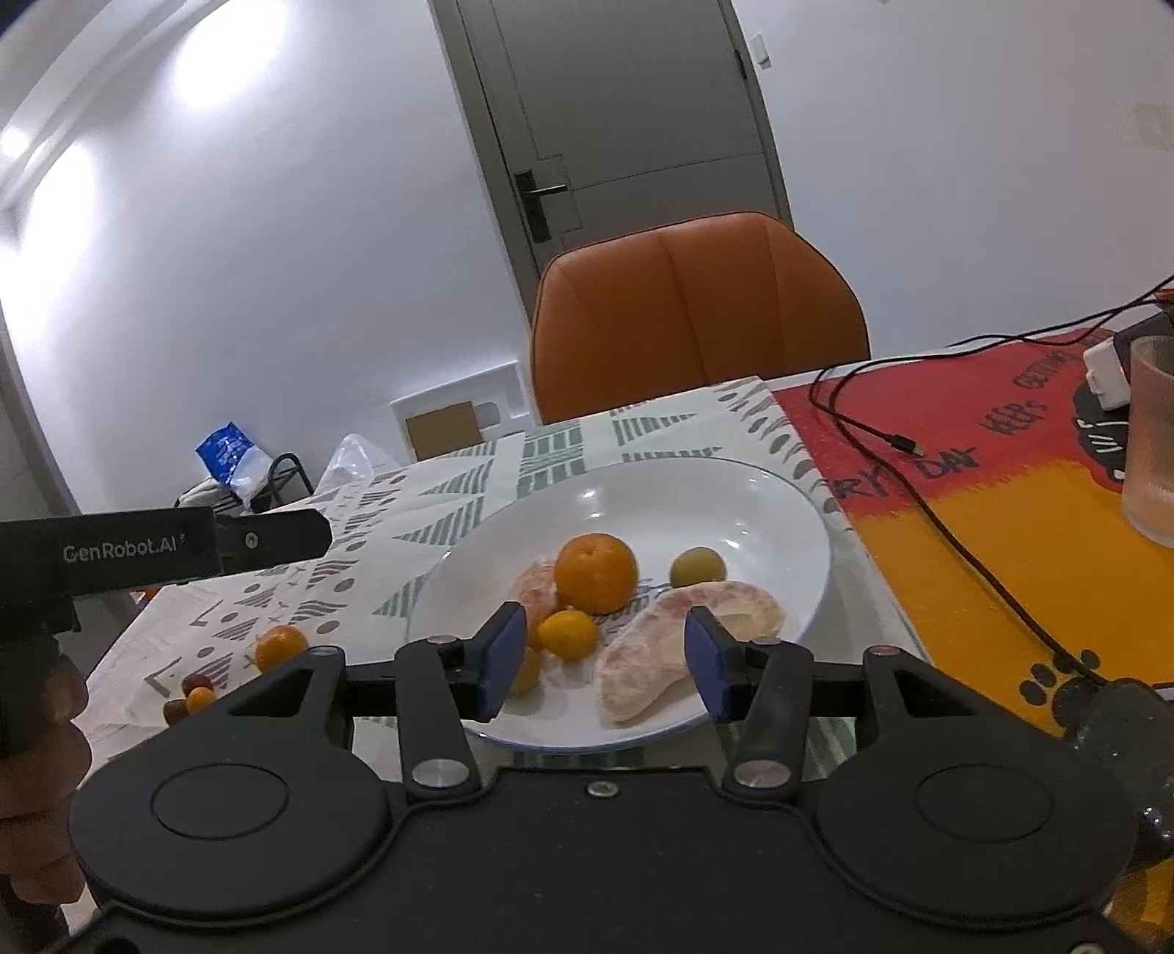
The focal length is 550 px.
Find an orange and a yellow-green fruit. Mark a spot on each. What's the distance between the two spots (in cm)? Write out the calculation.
Orange: pixel (596, 574), depth ≈ 25.6 cm
Yellow-green fruit: pixel (698, 564), depth ≈ 25.3 cm
Difference in the image plane ≈ 4.8 cm
Depth difference = 25.6 - 25.3 = 0.3 cm
Straight-line distance = sqrt(difference in the image plane^2 + depth difference^2) = sqrt(4.8^2 + 0.3^2) = 4.8 cm
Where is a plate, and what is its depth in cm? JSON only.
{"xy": [670, 505], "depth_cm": 31.2}
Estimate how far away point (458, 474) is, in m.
0.49
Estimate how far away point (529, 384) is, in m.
1.71
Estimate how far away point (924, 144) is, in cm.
71.3
